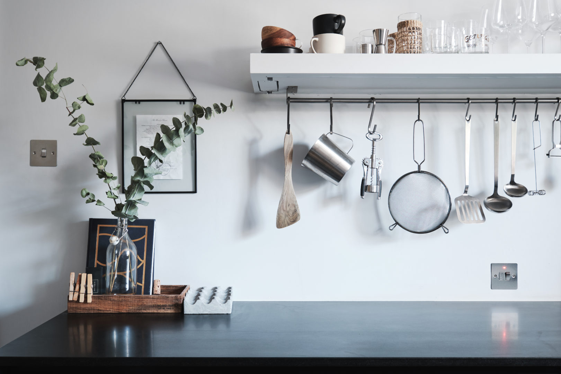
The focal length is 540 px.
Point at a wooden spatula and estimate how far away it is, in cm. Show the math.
Pixel: (287, 190)
Edge pixels: (285, 226), (289, 133)
Size in pixels = sqrt((289 - 285)^2 + (226 - 133)^2) = 93 px
Physical size: about 28.5 cm
Depth = focal length * physical size / size in pixels = 540 * 28.5 / 93 = 165.5 cm
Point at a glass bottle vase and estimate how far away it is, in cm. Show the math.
Pixel: (121, 261)
Edge pixels: (121, 294), (122, 218)
Size in pixels = sqrt((122 - 121)^2 + (294 - 218)^2) = 76 px
Physical size: about 22.5 cm
Depth = focal length * physical size / size in pixels = 540 * 22.5 / 76 = 159.9 cm
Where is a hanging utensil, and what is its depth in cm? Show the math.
Pixel: (419, 196)
Edge pixels: (418, 101), (420, 233)
Size in pixels = sqrt((420 - 418)^2 + (233 - 101)^2) = 132 px
Physical size: about 41.0 cm
Depth = focal length * physical size / size in pixels = 540 * 41.0 / 132 = 167.7 cm
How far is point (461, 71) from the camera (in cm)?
150.9
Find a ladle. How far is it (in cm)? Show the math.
Pixel: (495, 197)
Edge pixels: (496, 100), (497, 212)
Size in pixels = sqrt((497 - 496)^2 + (212 - 100)^2) = 112 px
Physical size: about 35.3 cm
Depth = focal length * physical size / size in pixels = 540 * 35.3 / 112 = 170.2 cm
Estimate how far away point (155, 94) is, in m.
1.72
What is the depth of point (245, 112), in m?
1.73
